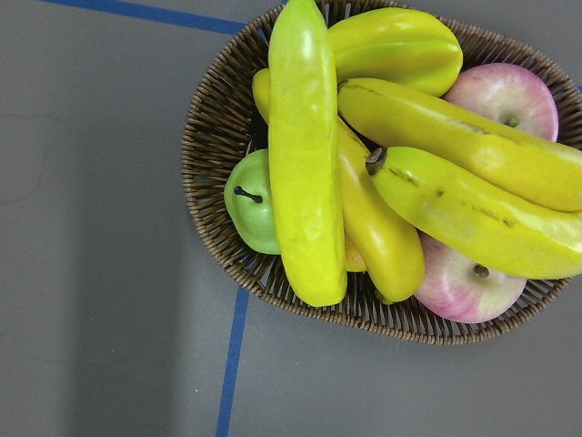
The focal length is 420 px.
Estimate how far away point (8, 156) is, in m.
0.325
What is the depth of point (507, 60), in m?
0.300
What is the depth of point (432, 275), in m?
0.270
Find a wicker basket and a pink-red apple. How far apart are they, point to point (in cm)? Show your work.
Wicker basket: pixel (225, 127), depth ~ 31.4 cm
Pink-red apple: pixel (500, 91), depth ~ 26.2 cm
Offset across the image ~ 18.1 cm
Depth offset = 31.4 - 26.2 = 5.2 cm
Total distance = sqrt(offset across the image**2 + depth offset**2) = sqrt(18.1**2 + 5.2**2) = 18.8 cm
